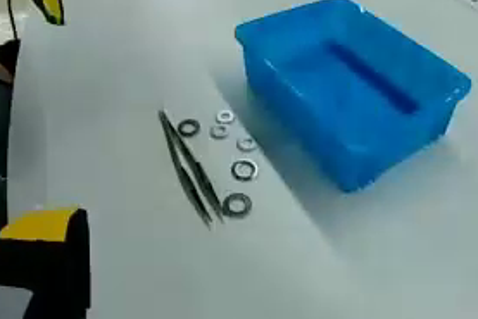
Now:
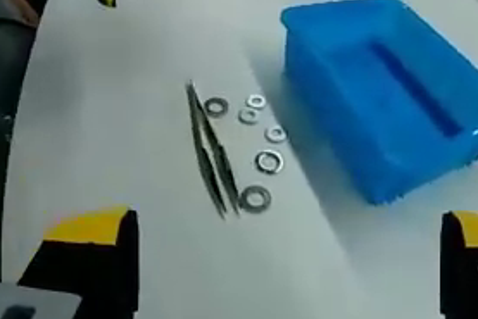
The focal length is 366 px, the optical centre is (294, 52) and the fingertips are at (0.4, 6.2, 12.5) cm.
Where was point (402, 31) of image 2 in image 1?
[353, 28]
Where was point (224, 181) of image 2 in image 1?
[205, 194]
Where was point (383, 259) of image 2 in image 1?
[364, 242]
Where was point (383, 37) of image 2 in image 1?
[336, 36]
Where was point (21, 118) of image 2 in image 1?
[12, 173]
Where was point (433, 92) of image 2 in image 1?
[392, 79]
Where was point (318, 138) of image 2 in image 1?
[286, 140]
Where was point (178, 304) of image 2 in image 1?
[180, 311]
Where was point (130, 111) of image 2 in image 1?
[109, 144]
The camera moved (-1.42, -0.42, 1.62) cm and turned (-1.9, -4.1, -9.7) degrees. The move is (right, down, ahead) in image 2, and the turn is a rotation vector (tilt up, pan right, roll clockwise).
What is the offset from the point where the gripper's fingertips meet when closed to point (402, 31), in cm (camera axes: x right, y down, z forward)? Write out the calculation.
Match in image 1: (353, 28)
Lens distortion: too large to triangulate
Depth ≈ 32.8 cm
Right of the camera ≈ 10.1 cm
Down from the camera ≈ -1.9 cm
Offset = (right, down, depth) - fingertips = (10.1, -1.9, 32.8) - (0.4, 6.2, 12.5) = (9.7, -8.1, 20.3) cm
Between the fingers? no
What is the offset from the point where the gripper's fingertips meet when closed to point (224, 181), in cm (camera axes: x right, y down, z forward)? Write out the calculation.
Match in image 1: (205, 194)
Lens distortion: too large to triangulate
Depth ≈ 22.2 cm
Right of the camera ≈ -4.5 cm
Down from the camera ≈ 8.3 cm
Offset = (right, down, depth) - fingertips = (-4.5, 8.3, 22.2) - (0.4, 6.2, 12.5) = (-4.9, 2.1, 9.7) cm
Between the fingers? no
